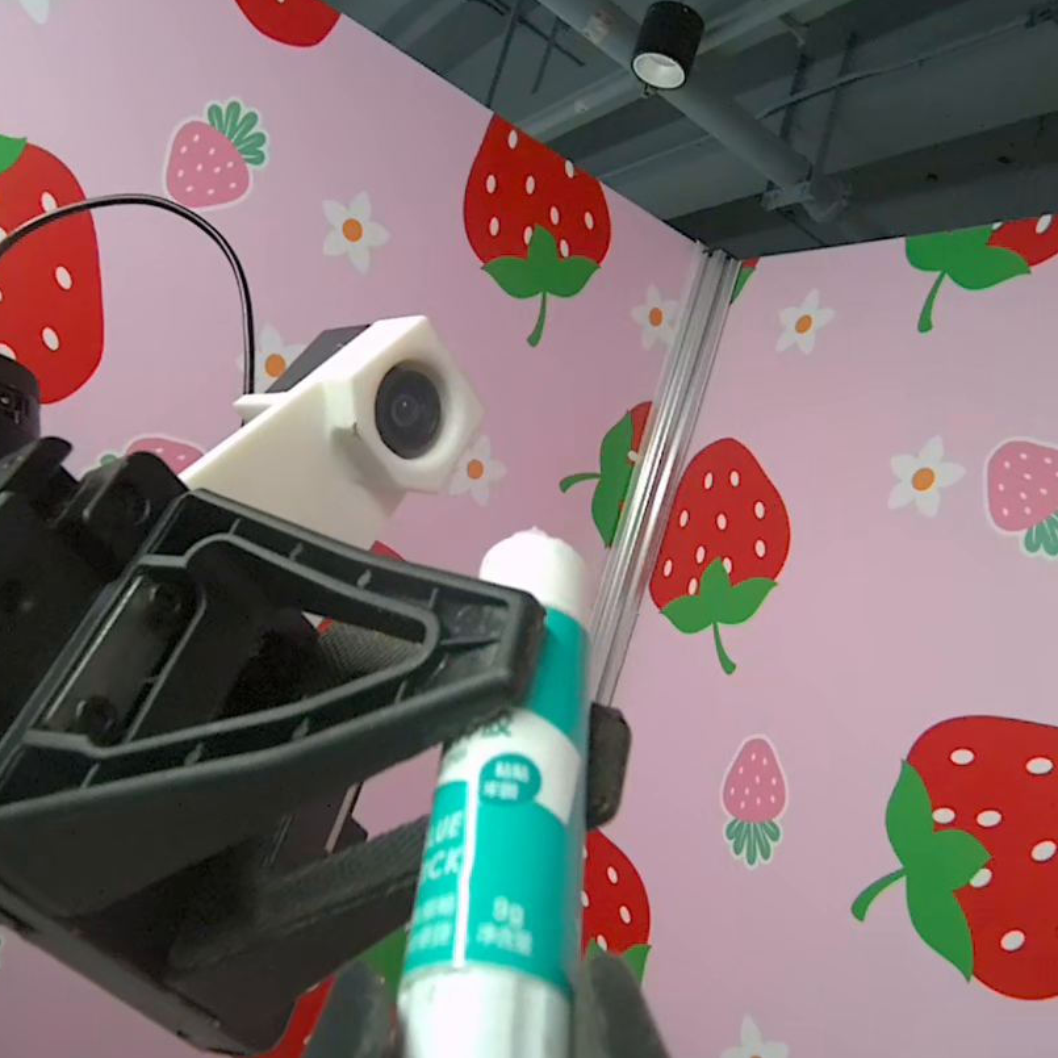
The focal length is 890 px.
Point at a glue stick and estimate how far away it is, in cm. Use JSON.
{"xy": [494, 915], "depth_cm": 9.5}
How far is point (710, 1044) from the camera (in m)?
0.73
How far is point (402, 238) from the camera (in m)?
0.81
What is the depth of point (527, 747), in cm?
11.4
